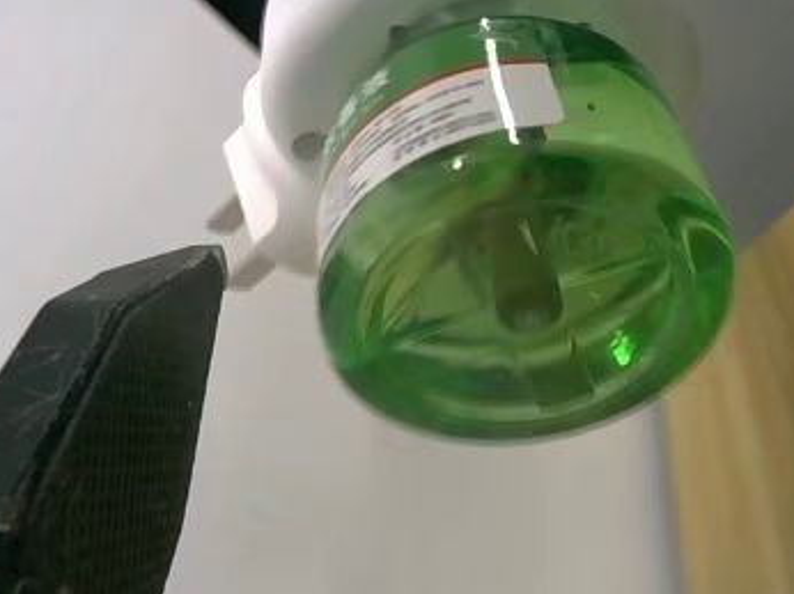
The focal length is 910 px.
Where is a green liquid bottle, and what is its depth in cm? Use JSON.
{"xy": [517, 292], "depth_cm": 10.3}
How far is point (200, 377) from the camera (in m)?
0.094
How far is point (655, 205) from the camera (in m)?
0.099
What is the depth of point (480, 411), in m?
0.110
